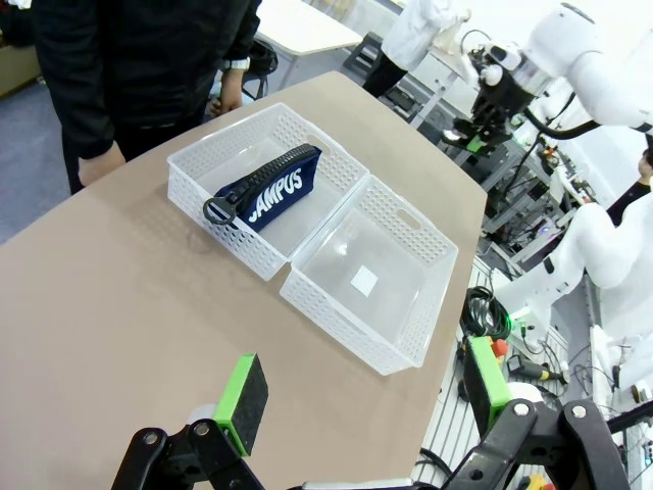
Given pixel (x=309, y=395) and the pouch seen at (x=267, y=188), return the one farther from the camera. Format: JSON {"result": "pouch seen at (x=267, y=188)"}
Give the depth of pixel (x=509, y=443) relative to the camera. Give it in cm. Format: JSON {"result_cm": 7.3}
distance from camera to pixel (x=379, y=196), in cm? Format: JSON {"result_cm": 66.2}
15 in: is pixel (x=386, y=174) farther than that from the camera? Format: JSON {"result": true}
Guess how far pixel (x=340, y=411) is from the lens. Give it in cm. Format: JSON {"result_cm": 44.6}
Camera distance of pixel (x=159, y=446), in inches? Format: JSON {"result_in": 3.6}
